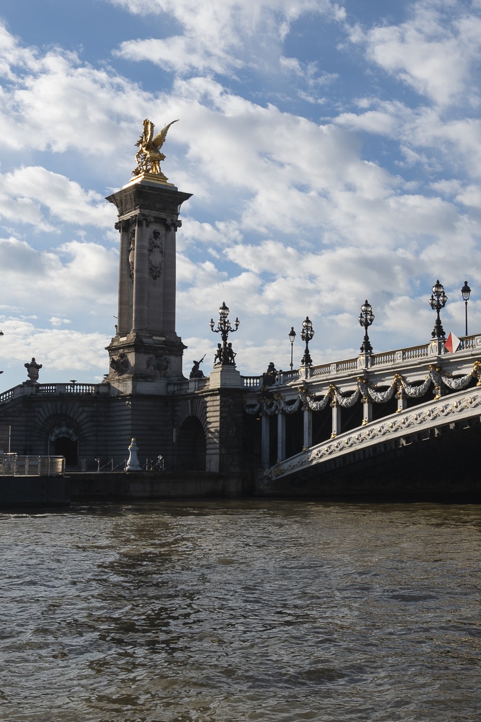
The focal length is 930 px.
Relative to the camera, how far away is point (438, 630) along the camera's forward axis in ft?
45.4

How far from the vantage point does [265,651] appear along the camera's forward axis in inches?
493

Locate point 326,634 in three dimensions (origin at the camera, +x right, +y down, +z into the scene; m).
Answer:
(1.27, 4.02, 13.61)

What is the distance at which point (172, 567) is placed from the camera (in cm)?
2200

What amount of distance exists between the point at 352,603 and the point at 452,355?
2977 cm

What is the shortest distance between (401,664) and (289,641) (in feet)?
6.55

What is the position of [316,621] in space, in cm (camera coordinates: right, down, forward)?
(120, 412, 1465)

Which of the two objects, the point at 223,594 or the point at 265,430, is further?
the point at 265,430

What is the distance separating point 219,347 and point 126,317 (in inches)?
457

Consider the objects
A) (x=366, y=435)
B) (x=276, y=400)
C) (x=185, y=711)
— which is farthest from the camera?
(x=276, y=400)

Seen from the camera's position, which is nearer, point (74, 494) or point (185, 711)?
point (185, 711)

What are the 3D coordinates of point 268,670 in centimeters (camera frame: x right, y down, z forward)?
(35, 382, 1145)

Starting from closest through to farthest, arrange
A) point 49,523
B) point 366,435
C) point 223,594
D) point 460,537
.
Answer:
point 223,594, point 460,537, point 49,523, point 366,435

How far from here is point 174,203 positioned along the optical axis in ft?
229

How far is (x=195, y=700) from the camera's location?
1019cm

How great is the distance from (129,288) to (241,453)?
17182 millimetres

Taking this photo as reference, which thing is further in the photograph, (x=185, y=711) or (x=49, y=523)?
(x=49, y=523)

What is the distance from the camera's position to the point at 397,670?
446 inches

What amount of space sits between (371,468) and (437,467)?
371 centimetres

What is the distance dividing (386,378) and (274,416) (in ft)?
41.9

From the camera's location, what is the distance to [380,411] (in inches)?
2210

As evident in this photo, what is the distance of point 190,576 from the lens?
20342 mm

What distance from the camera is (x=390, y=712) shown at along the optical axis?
31.5 feet
